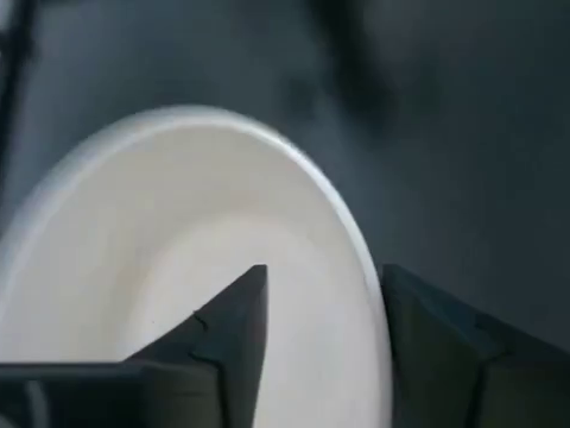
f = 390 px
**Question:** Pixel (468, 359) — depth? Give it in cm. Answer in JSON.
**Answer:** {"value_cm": 6.2}

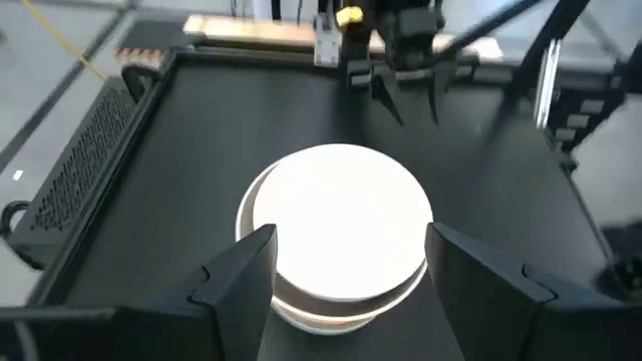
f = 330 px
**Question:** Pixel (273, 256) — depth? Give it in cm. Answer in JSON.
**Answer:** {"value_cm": 9.6}

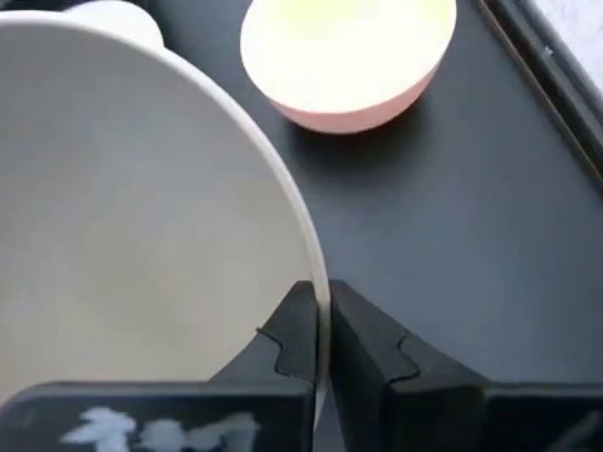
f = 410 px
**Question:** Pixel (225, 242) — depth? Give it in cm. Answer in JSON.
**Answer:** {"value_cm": 12.6}

